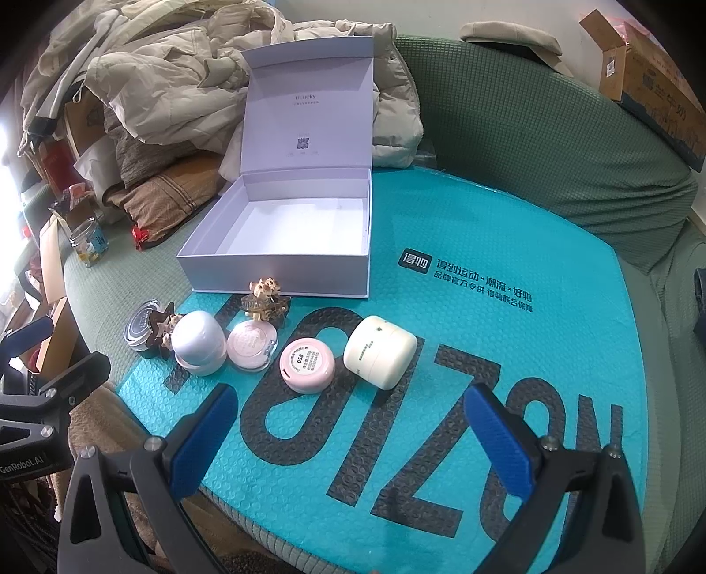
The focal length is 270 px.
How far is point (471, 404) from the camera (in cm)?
9.8
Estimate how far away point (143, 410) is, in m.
0.21
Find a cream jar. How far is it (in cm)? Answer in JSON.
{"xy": [379, 350], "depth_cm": 20.4}
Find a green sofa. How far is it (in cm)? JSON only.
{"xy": [552, 146], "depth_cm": 36.3}
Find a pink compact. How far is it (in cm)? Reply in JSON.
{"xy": [253, 342], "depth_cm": 25.2}
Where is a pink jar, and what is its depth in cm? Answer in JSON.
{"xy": [308, 364], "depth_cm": 22.8}
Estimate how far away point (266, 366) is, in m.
0.25
